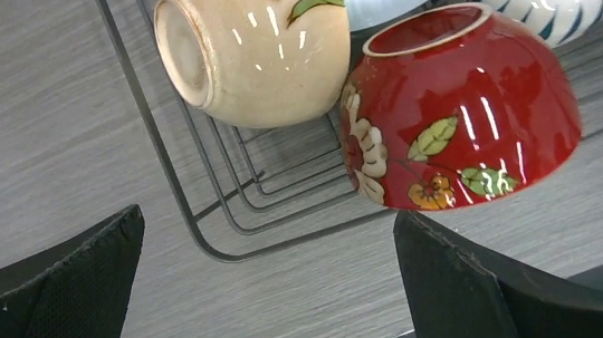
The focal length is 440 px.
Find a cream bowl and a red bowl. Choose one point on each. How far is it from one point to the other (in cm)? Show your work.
Cream bowl: at (248, 37), depth ≈ 19.4 cm
Red bowl: at (461, 110), depth ≈ 17.3 cm
Gap across the image ≈ 9.3 cm
Depth gap = 19.4 − 17.3 = 2.1 cm
Straight-line distance = √(gap across the image² + depth gap²) = √(9.3² + 2.1²) = 9.5 cm
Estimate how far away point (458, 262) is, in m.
0.10
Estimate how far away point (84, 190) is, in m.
0.35
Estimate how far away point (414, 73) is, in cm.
18.0
